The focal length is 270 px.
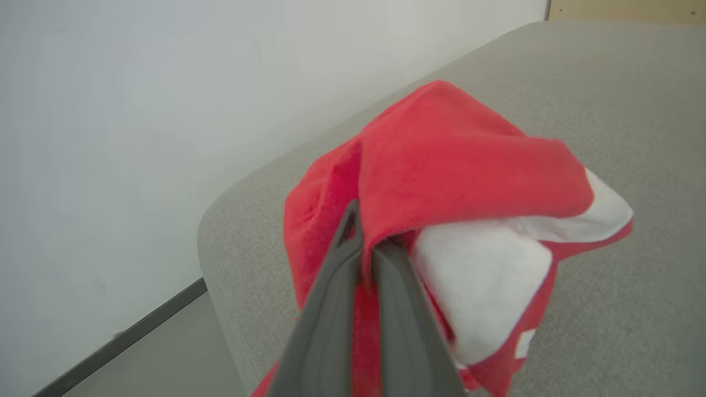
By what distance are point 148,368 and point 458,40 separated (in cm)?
122.9

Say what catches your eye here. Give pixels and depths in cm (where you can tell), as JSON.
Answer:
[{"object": "grey seat", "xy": [606, 82], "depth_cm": 35.4}, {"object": "clothing", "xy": [452, 165]}]

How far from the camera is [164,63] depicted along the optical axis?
476 millimetres

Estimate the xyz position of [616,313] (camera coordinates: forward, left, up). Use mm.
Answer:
(169, -172, -76)

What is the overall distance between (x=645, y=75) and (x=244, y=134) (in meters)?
0.719

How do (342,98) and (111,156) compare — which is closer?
(111,156)

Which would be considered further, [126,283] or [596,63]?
[126,283]

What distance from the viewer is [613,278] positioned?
184 millimetres

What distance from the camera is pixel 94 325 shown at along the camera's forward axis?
0.605m

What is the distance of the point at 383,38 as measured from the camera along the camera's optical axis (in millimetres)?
750

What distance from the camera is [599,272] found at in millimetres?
188

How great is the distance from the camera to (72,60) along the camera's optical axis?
39.7 cm

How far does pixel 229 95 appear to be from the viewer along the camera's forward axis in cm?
57.6

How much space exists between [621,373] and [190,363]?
0.637 metres

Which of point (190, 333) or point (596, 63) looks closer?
point (596, 63)

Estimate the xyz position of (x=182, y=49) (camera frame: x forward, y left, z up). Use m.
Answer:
(0.483, 0.306, 0.265)

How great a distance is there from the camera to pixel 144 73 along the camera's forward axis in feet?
1.529

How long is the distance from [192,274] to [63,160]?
0.348m
